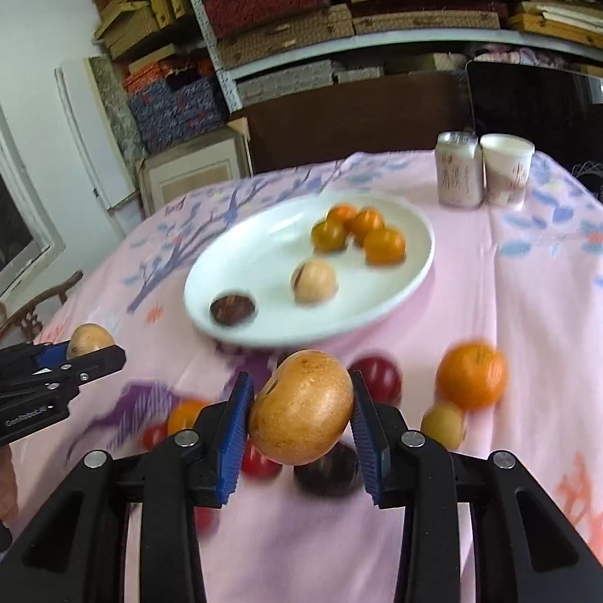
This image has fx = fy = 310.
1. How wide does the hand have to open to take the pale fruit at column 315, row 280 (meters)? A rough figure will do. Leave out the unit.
0.04
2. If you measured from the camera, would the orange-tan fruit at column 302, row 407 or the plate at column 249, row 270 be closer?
orange-tan fruit
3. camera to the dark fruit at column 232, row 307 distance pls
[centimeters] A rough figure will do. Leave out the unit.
27
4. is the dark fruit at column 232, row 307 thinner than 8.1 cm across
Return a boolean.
true
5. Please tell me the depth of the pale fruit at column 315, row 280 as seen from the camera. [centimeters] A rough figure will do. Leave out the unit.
27
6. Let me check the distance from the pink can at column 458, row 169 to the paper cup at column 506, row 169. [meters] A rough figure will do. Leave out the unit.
0.06
